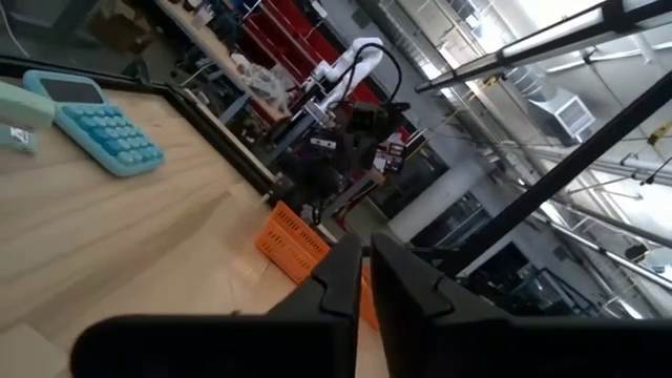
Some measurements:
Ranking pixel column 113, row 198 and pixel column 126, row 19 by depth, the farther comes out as pixel column 126, row 19.
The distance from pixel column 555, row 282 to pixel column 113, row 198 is 5.31 meters.
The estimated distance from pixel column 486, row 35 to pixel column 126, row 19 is 3.52 meters.
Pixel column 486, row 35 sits 3.59 meters from the camera.
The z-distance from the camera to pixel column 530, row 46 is 2.45 meters.
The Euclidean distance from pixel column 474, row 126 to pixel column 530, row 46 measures 2.20 meters.
